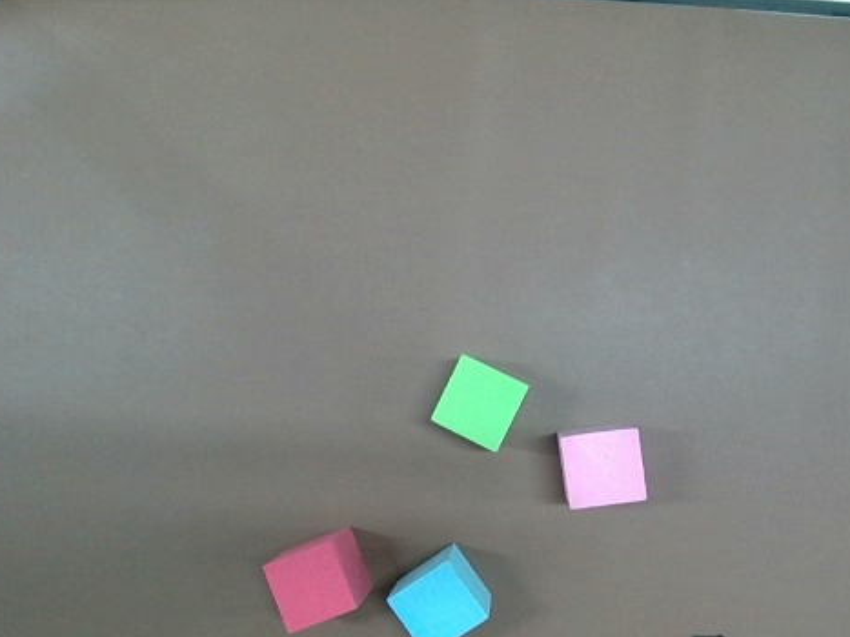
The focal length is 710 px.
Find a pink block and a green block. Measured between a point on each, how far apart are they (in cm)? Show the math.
Pink block: pixel (319, 579), depth ≈ 56.5 cm
Green block: pixel (481, 399), depth ≈ 56.2 cm
Offset across the image ≈ 19.5 cm
Depth offset = 56.5 − 56.2 = 0.3 cm
Distance = √(offset across the image² + depth offset²) = √(19.5² + 0.3²) = 19.5 cm
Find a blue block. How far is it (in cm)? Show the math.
Position in the image: (441, 599)
Edge pixels: (405, 625), (477, 576)
Span in pixels = √((477 − 405)² + (625 − 576)²) = 87 px
Physical span ≈ 7.0 cm
Depth = focal length × physical span / span in pixels = 710 × 7.0 / 87 = 57.1 cm
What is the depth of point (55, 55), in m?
0.619
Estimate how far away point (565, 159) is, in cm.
61.8
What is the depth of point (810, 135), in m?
0.616
